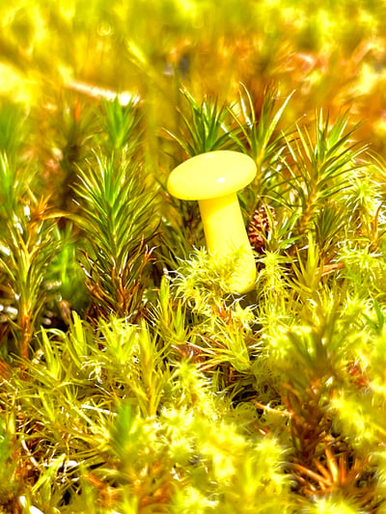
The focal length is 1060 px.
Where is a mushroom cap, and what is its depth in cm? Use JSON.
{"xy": [211, 175], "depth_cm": 22.3}
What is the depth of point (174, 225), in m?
0.255
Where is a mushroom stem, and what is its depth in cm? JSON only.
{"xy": [229, 238], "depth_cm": 23.4}
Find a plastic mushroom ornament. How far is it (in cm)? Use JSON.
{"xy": [220, 206], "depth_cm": 23.2}
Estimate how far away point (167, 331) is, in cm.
22.5
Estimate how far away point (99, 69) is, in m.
0.257
